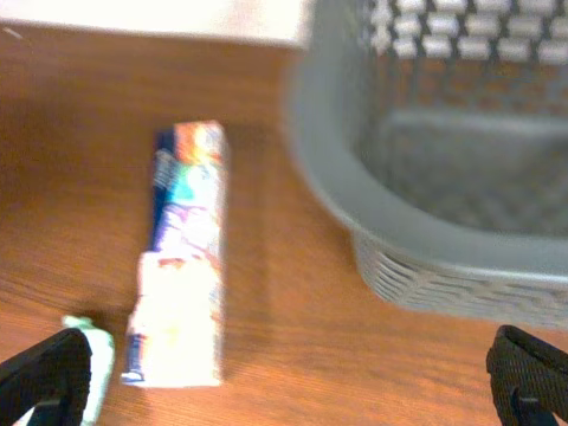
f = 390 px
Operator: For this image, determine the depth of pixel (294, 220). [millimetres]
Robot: 433 millimetres
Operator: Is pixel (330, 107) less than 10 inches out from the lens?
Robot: yes
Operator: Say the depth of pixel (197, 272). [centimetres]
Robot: 35.6 centimetres
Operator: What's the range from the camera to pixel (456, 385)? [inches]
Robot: 13.5 inches
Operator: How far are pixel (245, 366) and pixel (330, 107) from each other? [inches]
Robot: 11.9 inches
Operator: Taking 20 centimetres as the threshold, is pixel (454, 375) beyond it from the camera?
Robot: yes
